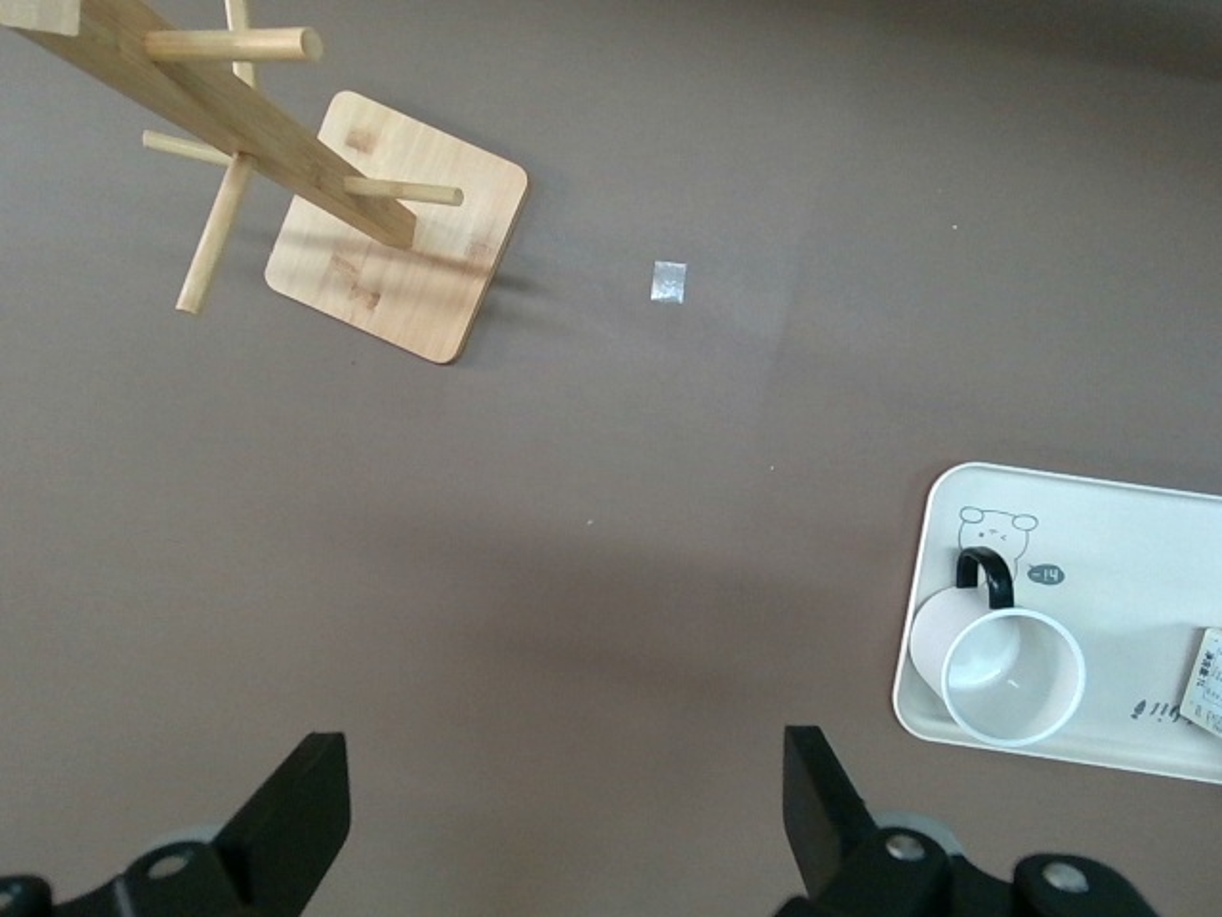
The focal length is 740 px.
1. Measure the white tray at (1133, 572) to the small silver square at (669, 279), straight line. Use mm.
418
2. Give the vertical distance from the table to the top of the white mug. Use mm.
81
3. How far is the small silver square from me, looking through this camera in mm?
557
